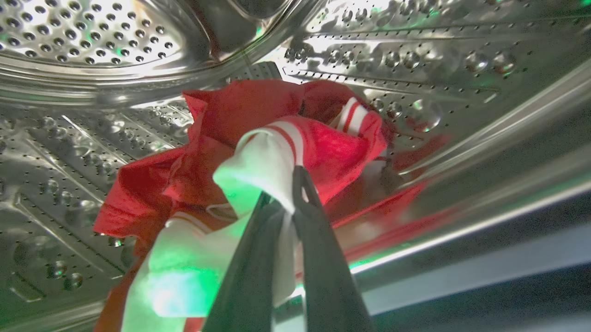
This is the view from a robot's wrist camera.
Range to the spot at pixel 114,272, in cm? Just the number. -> 19.8
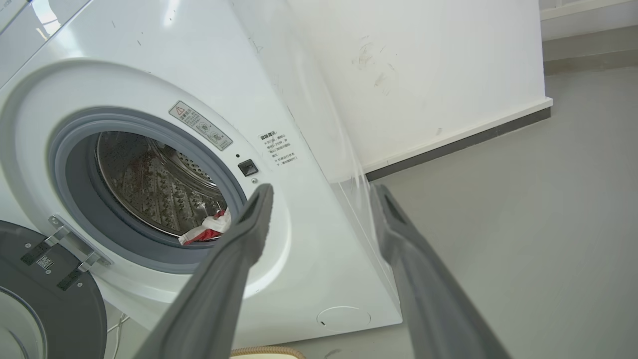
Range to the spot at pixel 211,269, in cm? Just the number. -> 7.0
